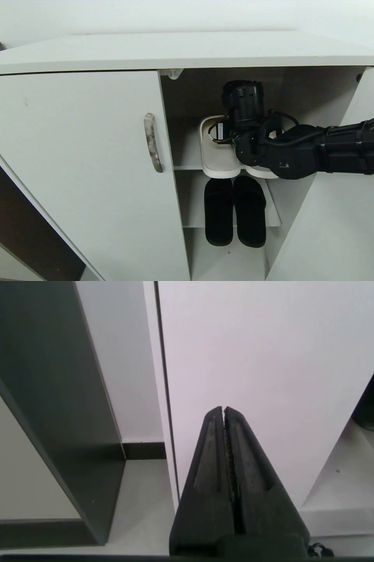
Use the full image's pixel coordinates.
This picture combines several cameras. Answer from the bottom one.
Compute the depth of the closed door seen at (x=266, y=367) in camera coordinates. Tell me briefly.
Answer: Approximately 25.3 centimetres.
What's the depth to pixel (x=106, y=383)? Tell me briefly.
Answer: Close to 56.2 centimetres.
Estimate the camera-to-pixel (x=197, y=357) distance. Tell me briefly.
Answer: The camera is 24.5 centimetres from pixel (x=197, y=357).
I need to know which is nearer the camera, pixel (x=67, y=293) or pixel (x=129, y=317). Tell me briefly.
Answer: Closer: pixel (x=67, y=293)
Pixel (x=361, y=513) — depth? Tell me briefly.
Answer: Maybe 46.3 centimetres.
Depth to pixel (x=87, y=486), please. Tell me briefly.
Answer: It's roughly 46.4 centimetres from the lens.
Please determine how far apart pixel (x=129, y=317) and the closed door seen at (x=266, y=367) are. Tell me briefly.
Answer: It comes to 31.3 centimetres.
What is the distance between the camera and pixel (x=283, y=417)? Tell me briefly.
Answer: Estimated at 29.7 centimetres.
